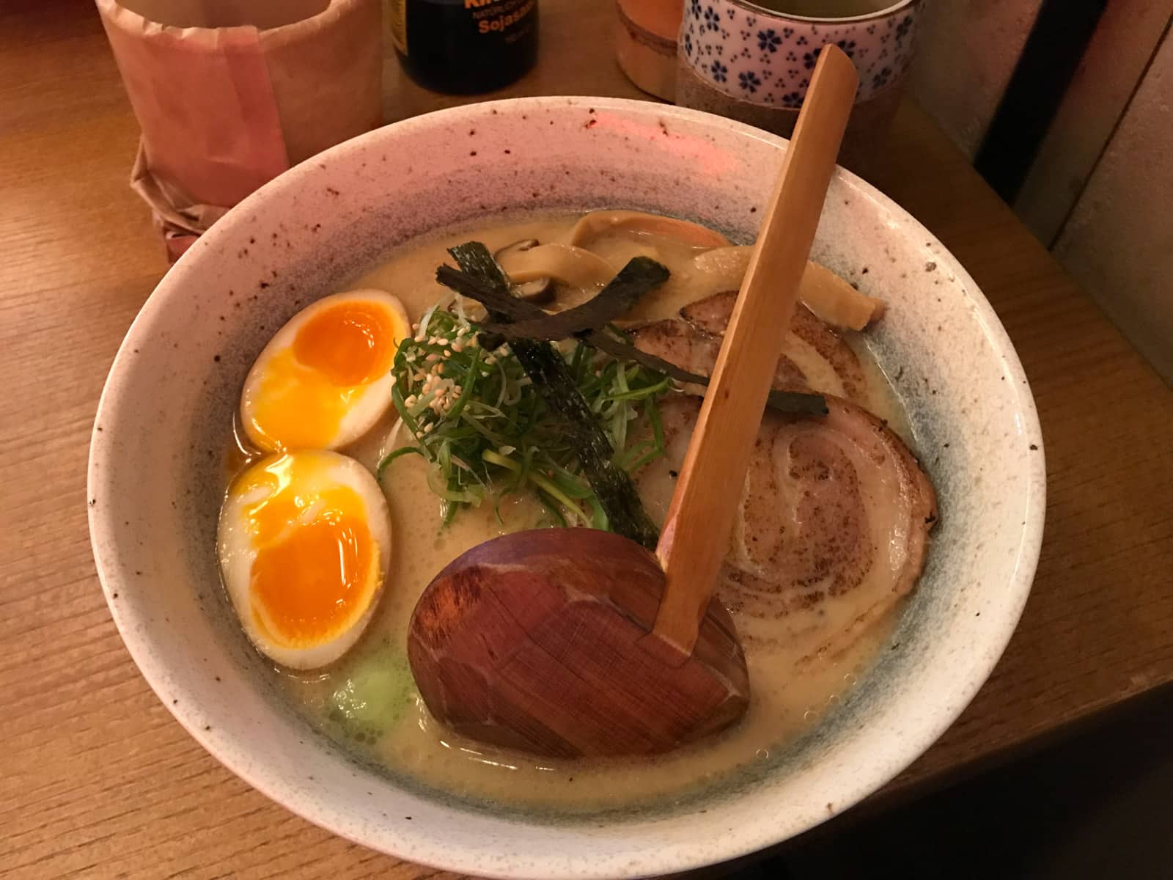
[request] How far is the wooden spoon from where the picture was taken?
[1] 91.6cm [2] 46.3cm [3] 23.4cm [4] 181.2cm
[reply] 3
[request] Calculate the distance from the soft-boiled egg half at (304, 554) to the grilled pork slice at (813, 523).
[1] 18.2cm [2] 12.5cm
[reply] 2
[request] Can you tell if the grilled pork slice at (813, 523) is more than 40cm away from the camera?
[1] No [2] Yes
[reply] 1
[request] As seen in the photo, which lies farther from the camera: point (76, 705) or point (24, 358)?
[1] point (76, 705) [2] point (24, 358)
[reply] 2
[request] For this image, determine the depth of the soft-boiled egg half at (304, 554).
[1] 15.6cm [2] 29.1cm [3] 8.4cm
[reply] 2
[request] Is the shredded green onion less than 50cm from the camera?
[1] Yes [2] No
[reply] 1
